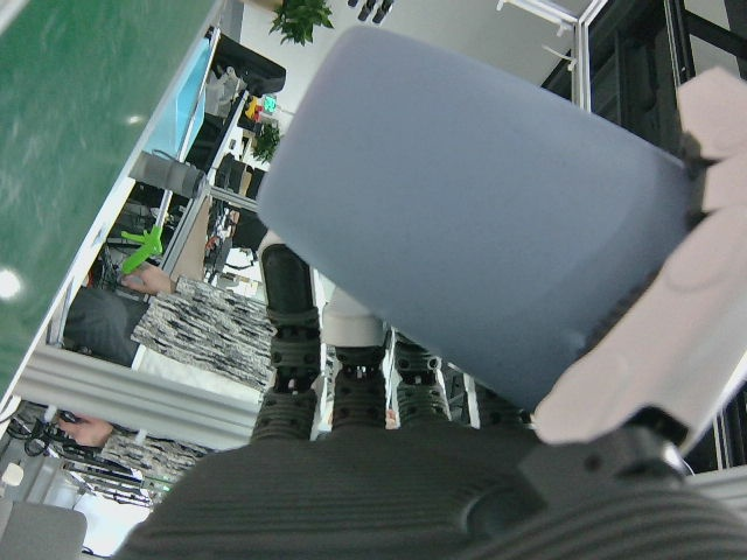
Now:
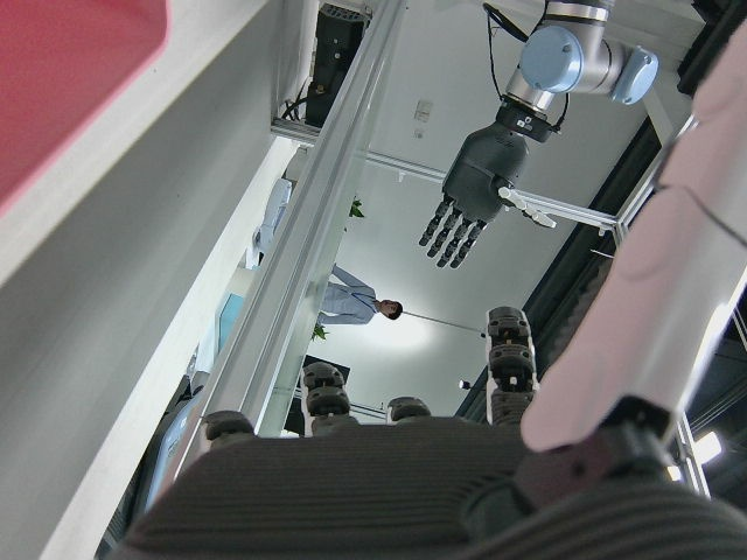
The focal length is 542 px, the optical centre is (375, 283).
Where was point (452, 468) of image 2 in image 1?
on the gripper
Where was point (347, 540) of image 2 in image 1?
on the gripper
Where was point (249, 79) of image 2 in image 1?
out of view
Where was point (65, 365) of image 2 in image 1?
out of view
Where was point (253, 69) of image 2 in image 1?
out of view
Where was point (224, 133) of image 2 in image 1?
out of view
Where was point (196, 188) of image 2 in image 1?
out of view
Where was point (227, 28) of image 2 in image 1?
out of view
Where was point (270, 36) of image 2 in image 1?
out of view
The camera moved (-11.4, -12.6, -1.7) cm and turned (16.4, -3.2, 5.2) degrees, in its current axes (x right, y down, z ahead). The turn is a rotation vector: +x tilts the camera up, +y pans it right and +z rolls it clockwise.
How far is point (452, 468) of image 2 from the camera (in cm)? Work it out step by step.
Match in image 1: it moves with the camera, so can't triangulate
Depth: about 10.0 cm
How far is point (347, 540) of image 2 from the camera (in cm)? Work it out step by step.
Match in image 1: it moves with the camera, so can't triangulate
Depth: about 8.5 cm
